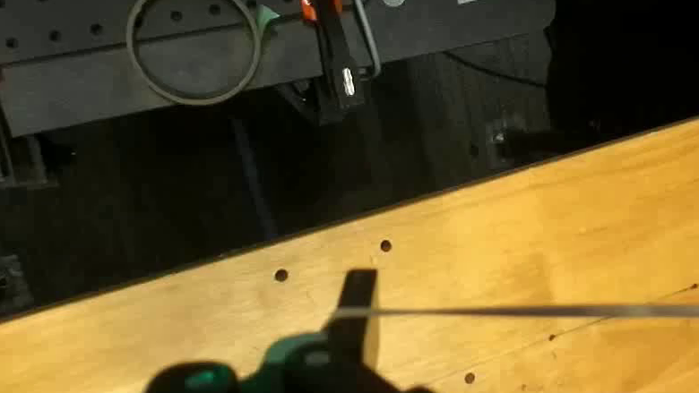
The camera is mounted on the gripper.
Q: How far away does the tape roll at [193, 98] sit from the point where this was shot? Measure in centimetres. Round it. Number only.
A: 47
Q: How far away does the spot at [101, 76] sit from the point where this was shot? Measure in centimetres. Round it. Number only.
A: 46
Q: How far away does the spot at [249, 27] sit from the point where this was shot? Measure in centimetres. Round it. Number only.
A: 46
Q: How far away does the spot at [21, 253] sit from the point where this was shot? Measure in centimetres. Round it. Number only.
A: 123
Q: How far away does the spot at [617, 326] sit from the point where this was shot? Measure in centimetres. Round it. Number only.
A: 54
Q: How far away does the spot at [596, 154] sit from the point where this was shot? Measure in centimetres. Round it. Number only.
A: 52
